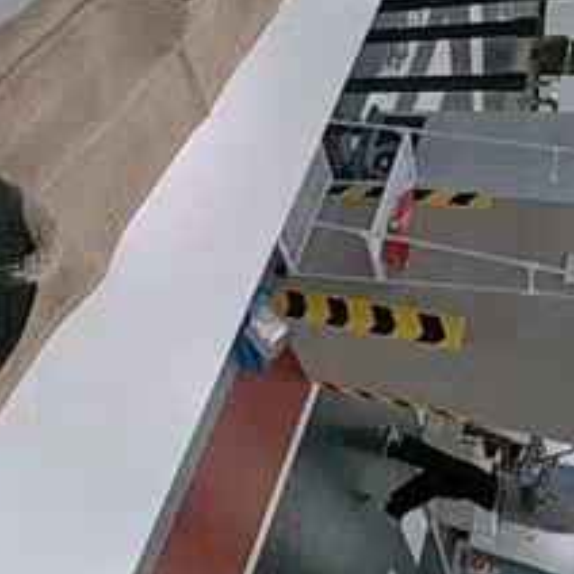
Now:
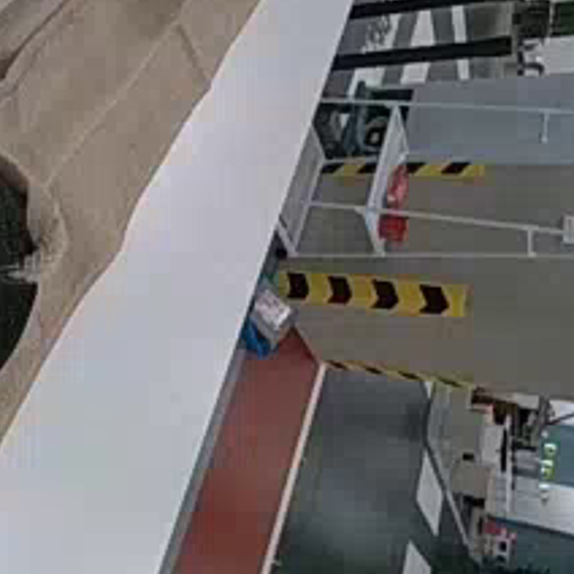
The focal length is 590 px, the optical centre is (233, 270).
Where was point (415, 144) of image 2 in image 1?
[424, 172]
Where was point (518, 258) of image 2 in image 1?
[518, 294]
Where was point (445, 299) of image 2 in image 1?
[442, 329]
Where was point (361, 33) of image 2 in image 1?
[377, 58]
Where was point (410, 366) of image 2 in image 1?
[403, 394]
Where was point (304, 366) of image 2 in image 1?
[297, 386]
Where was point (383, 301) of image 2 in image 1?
[380, 327]
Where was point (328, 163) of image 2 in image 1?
[336, 184]
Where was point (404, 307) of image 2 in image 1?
[401, 334]
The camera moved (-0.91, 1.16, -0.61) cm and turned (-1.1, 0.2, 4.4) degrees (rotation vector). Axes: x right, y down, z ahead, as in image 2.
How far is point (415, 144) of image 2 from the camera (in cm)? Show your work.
Same point in image 1: (424, 172)
Lens distortion: small
With the camera's turn undone = (424, 172) rotated by (1.1, -0.2, -4.4) degrees = (414, 146)
Shift in y = 146 - 144 = 2 px, too small to triangulate
Depth by eye ≈ 265.7 cm
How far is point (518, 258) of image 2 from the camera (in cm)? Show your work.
Same point in image 1: (518, 294)
Lens distortion: small
With the camera's turn undone = (518, 294) rotated by (1.1, -0.2, -4.4) degrees = (516, 261)
Shift in y = 261 - 258 = 3 px, too small to triangulate
Depth by eye ≈ 217.9 cm
